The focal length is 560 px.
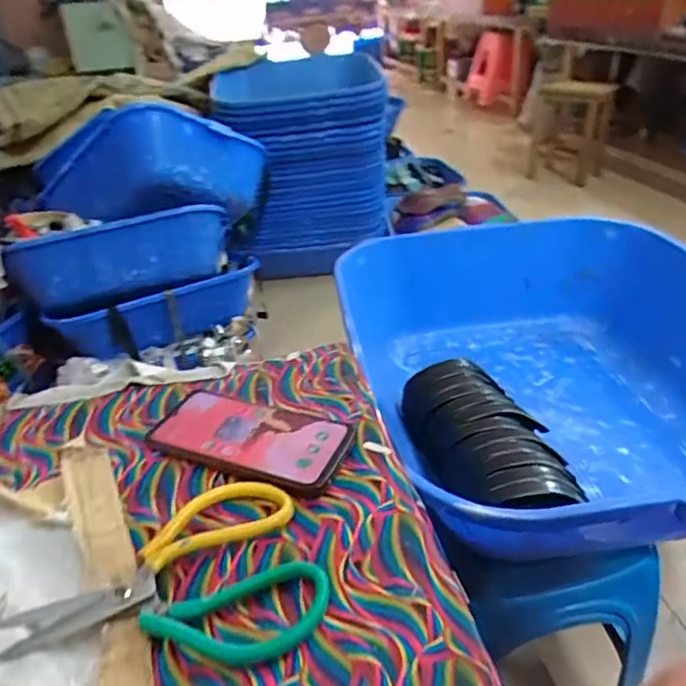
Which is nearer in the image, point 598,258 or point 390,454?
point 390,454

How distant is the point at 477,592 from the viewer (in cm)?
58.8

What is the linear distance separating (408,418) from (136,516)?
1.210 feet

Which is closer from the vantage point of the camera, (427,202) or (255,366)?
(255,366)

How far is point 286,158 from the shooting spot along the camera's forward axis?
194.6cm

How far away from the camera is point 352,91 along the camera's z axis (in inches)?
81.79

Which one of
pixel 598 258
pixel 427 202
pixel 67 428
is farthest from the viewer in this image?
pixel 427 202

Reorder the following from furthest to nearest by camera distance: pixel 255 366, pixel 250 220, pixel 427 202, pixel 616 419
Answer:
pixel 427 202 > pixel 250 220 > pixel 616 419 > pixel 255 366

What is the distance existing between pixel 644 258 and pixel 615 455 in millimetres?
424

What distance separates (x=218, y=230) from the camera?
1.68 m

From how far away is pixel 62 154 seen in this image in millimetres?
1882

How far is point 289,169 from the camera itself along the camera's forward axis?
198.4cm

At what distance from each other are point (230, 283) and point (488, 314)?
0.87m

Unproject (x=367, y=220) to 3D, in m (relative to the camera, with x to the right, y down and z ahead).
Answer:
(0.099, -0.505, 2.317)

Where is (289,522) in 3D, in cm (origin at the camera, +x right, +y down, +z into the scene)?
(-3.8, 12.4, 39.2)

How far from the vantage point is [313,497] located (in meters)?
0.41

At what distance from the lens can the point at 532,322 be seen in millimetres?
997

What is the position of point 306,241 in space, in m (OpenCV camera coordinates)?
(-0.146, -0.406, 2.226)

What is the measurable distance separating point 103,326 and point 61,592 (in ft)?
4.00

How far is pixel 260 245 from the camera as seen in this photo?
2126 mm

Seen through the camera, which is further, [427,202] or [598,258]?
[427,202]

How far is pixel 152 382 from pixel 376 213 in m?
1.93

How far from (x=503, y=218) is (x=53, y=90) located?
5.898 feet
